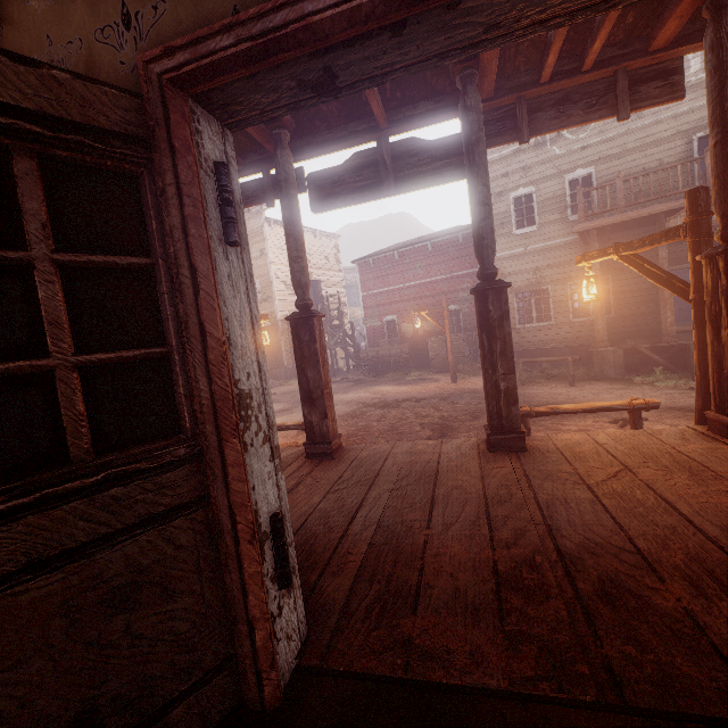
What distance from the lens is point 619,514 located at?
2260 mm

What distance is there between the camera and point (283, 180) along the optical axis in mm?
3980

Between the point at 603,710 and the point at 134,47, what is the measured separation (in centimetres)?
279

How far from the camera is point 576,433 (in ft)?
12.6

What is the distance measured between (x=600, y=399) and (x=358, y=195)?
8.07m

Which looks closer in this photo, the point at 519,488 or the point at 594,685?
the point at 594,685

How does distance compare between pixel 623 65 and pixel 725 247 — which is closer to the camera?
pixel 725 247

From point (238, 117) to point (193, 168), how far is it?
1.16 ft

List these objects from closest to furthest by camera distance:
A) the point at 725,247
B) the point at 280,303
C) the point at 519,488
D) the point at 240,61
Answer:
the point at 240,61, the point at 519,488, the point at 725,247, the point at 280,303

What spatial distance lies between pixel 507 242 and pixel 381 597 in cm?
1597

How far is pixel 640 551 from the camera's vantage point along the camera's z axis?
191 cm

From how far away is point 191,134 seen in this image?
47.9 inches

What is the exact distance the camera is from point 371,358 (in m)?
20.2

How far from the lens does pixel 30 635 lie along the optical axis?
0.97 metres

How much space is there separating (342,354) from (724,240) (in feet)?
91.6

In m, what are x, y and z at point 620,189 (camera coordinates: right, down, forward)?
(7.37, -5.01, 10.45)

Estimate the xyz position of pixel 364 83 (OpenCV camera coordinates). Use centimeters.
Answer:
(0, -100, 129)

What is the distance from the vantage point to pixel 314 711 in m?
1.31

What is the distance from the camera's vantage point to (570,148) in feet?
44.6

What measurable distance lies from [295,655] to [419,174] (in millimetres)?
4518

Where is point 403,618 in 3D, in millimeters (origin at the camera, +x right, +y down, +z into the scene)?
(180, 1167, 1671)

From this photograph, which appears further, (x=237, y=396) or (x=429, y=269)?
(x=429, y=269)

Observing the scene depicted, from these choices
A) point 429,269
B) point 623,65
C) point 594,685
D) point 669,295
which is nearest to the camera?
point 594,685
